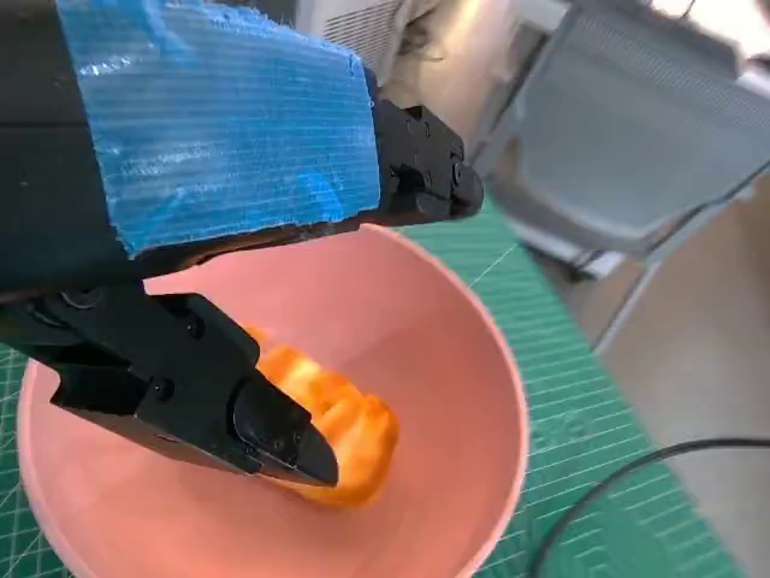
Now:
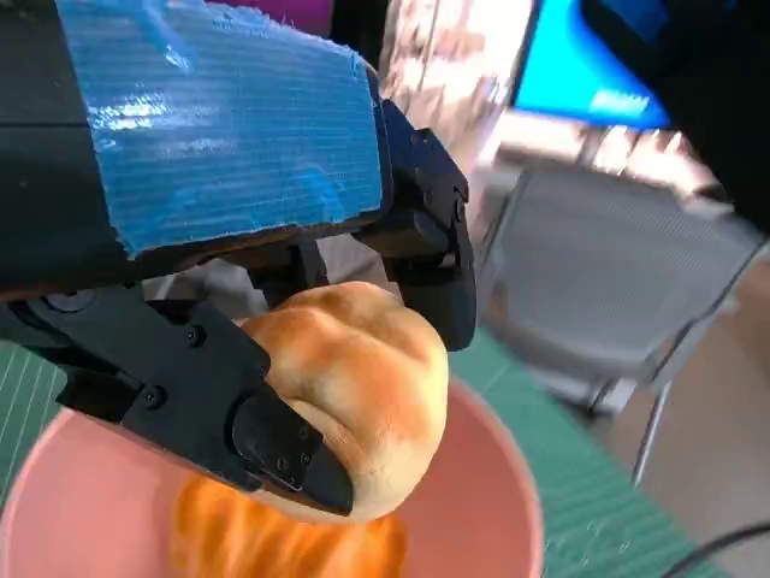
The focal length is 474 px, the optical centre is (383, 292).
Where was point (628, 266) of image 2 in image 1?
[656, 139]
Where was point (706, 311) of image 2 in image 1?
[721, 197]
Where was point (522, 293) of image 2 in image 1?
[537, 152]
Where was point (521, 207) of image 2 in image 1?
[558, 54]
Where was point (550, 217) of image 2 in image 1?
[587, 70]
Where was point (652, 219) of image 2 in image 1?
[699, 89]
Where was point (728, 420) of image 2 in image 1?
[700, 297]
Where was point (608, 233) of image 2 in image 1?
[645, 98]
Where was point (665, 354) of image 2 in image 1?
[664, 234]
